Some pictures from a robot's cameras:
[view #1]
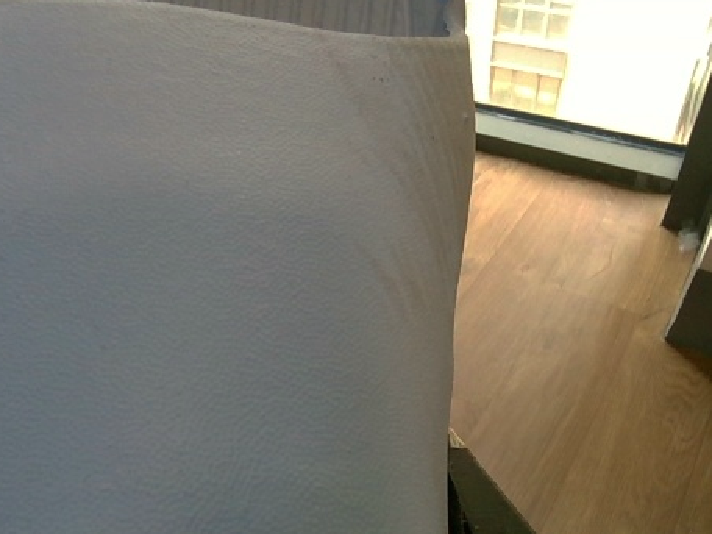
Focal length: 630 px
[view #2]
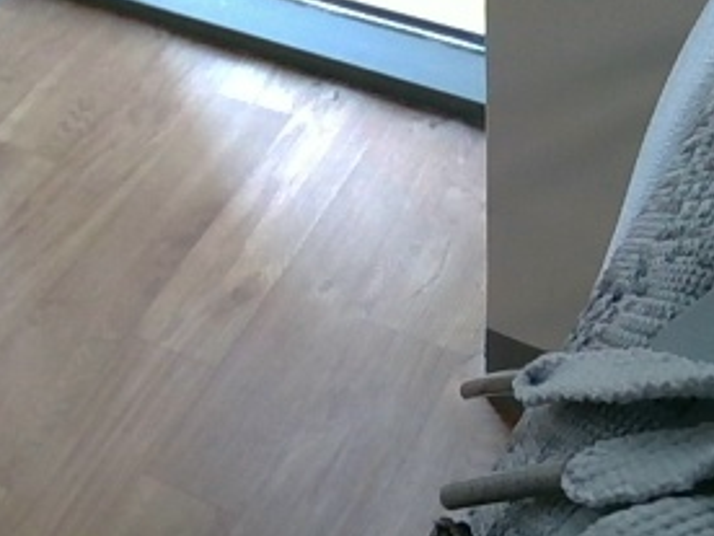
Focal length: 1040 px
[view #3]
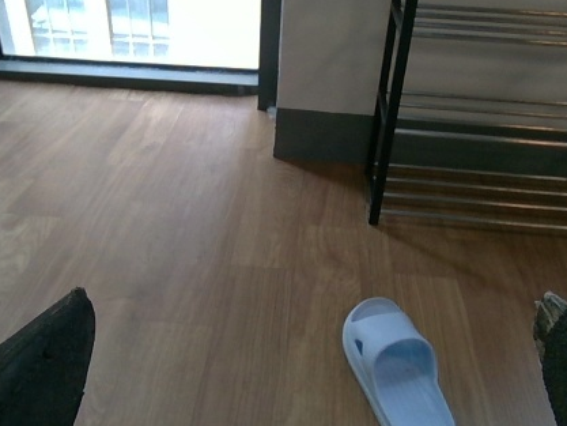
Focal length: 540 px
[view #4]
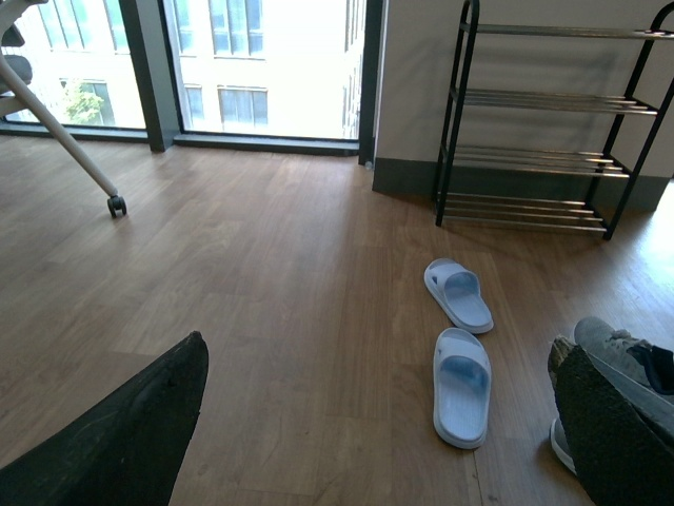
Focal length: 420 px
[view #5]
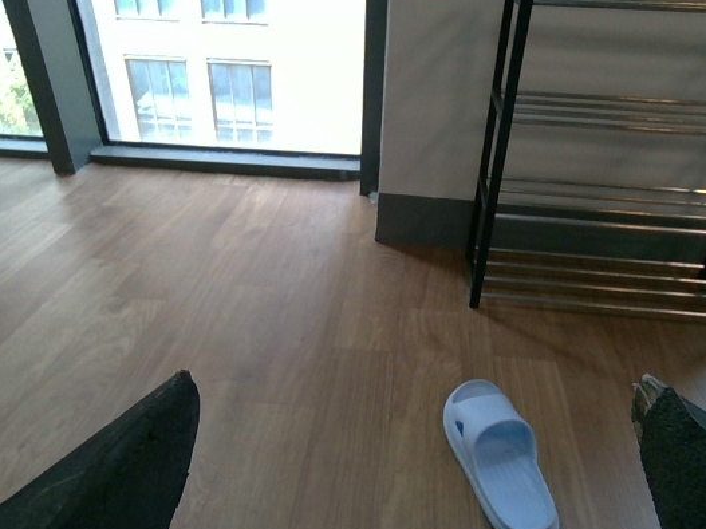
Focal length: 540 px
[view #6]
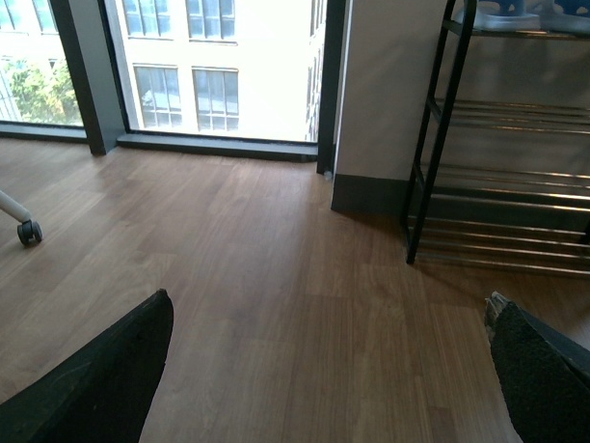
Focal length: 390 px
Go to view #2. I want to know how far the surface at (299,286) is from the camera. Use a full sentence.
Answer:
The image puts the surface at (299,286) at a depth of 42.2 in.
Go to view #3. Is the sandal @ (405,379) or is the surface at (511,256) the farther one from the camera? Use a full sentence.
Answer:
Comparing the surface at (511,256) and the sandal @ (405,379), the more distant object is the surface at (511,256).
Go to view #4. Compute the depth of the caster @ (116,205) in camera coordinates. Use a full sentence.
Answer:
The range from the camera to the caster @ (116,205) is 50.2 in.
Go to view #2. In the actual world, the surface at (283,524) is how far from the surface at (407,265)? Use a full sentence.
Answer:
The surface at (283,524) and the surface at (407,265) sit about 12.1 in from each other.
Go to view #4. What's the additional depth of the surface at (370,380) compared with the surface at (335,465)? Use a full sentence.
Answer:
The depth of the surface at (370,380) minus the depth of the surface at (335,465) comes out to 5.2 in.
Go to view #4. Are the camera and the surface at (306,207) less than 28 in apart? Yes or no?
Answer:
No.
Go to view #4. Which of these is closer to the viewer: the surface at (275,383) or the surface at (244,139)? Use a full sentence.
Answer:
Measured from the camera, the closer of the surface at (275,383) and the surface at (244,139) is the surface at (275,383).
